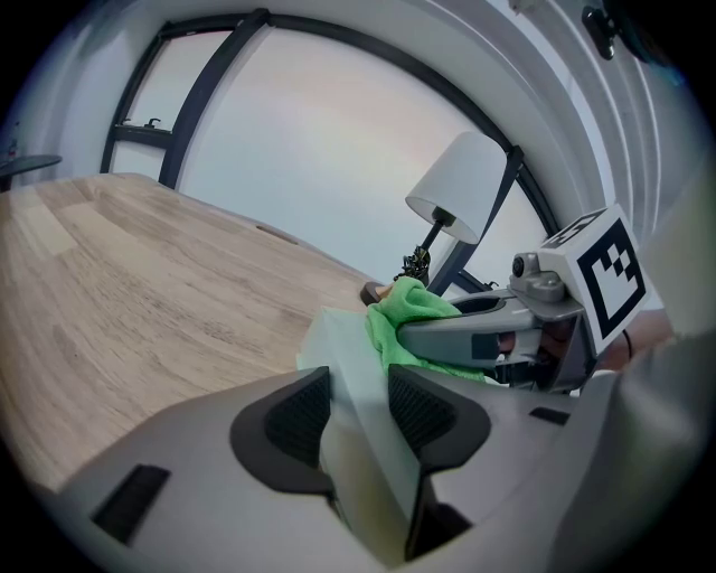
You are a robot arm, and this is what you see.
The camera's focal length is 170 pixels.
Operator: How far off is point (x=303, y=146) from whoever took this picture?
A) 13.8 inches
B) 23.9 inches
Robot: B)
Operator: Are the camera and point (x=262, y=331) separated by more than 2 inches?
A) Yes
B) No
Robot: A)
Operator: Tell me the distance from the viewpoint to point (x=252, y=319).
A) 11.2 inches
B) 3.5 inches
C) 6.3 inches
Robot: C)
